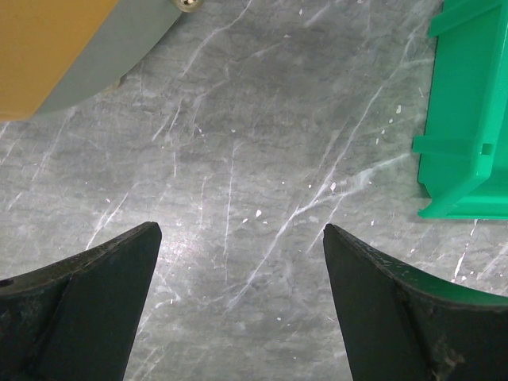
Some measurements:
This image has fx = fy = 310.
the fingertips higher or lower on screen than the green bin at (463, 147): lower
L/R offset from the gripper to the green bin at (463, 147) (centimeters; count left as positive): -13.4
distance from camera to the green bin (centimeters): 19.9
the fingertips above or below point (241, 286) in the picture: above
